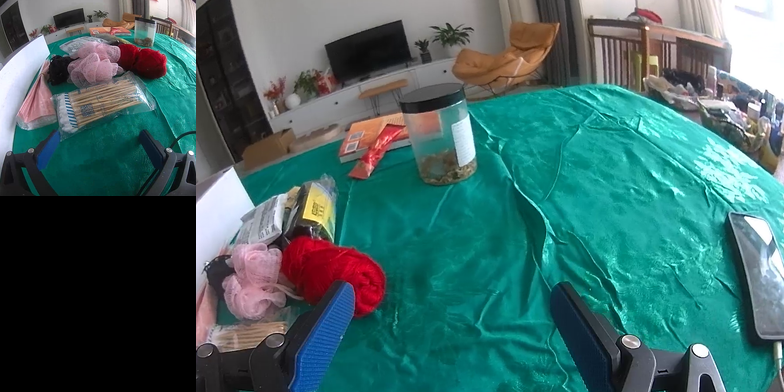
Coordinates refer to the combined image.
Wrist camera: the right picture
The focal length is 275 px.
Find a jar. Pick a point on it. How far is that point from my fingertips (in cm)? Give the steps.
Where the fingertips would meet: pixel (452, 284), depth ≈ 12.9 cm
Jar: pixel (441, 132), depth ≈ 32.2 cm
Ahead = object depth - fingertip depth = 32.2 - 12.9 = 19.3 cm
Right of the fingertips ≈ -1.2 cm
Down from the fingertips ≈ -12.7 cm
Distance = sqrt(ahead^2 + right^2 + down^2) = sqrt(19.3^2 + (-1.2)^2 + (-12.7)^2) = 23.1 cm
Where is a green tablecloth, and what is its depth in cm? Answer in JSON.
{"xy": [542, 204], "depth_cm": 28.8}
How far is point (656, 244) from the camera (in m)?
0.204
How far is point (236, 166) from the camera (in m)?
2.725
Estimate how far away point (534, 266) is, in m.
0.224
